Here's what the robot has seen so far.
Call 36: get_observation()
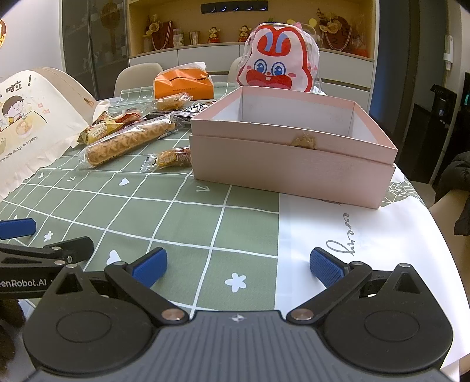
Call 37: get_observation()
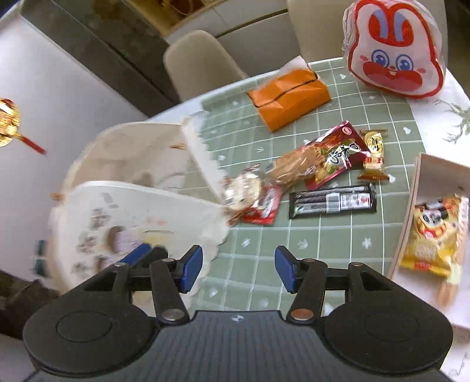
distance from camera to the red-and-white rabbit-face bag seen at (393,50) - 0.227 m
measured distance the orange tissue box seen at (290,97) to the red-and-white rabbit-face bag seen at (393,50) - 0.229 m
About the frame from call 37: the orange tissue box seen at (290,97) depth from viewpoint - 0.389 m
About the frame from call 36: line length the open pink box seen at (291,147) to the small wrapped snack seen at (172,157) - 0.128 m
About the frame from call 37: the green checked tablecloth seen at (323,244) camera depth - 0.308 m
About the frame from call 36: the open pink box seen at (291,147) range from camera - 0.161 m
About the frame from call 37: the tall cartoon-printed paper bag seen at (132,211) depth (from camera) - 0.371 m
